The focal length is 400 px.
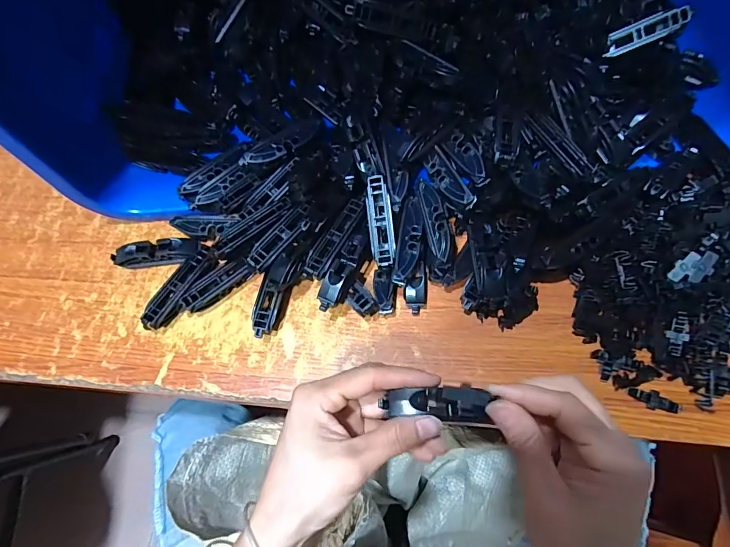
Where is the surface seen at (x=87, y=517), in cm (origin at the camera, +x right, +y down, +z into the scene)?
(-58.7, 51.9, 85.2)

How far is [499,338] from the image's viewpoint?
32.1 centimetres

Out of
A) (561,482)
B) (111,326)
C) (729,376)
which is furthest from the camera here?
(111,326)

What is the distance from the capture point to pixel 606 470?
0.183m

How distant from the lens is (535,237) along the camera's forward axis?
31.4 centimetres

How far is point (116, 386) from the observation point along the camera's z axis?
1.072ft

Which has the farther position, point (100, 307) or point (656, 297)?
point (100, 307)

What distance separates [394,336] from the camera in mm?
327

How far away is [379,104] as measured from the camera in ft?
1.219

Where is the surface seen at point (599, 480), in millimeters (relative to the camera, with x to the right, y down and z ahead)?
(110, 97, 182)

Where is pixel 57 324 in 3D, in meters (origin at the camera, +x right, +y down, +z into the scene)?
(-0.265, 0.045, 0.352)

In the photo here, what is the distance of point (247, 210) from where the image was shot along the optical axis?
351 mm

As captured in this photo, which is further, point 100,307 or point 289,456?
point 100,307

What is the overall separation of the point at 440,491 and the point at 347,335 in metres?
0.332

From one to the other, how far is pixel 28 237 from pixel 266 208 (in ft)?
0.789

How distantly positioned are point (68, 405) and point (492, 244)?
3.373ft

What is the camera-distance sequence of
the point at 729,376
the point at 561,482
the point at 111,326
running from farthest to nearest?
the point at 111,326 → the point at 729,376 → the point at 561,482

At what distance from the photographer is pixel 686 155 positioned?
1.129 feet

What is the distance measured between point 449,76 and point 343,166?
4.72 inches

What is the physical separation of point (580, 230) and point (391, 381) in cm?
20.4

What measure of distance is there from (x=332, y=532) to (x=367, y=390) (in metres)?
0.219

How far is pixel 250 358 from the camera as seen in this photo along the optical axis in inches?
12.94

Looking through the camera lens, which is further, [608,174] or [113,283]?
[113,283]
